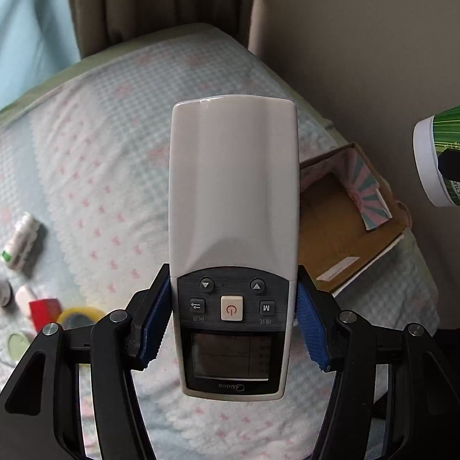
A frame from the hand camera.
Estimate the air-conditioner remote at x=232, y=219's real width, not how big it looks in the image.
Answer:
approx. 0.053 m
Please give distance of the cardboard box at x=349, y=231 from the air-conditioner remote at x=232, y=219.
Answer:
approx. 0.379 m
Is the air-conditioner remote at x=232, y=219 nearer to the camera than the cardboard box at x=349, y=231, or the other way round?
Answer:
the air-conditioner remote
